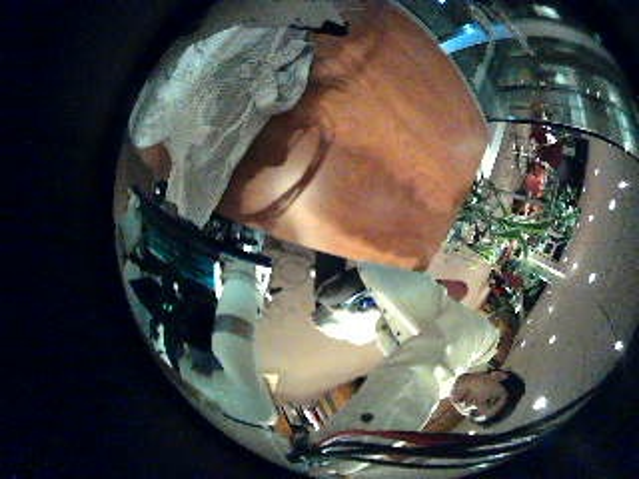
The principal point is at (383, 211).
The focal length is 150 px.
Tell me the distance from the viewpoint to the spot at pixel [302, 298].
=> About 1138mm
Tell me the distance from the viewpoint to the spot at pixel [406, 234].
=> About 405mm
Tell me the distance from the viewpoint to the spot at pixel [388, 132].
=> About 288mm
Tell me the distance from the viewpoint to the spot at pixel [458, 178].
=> About 452mm
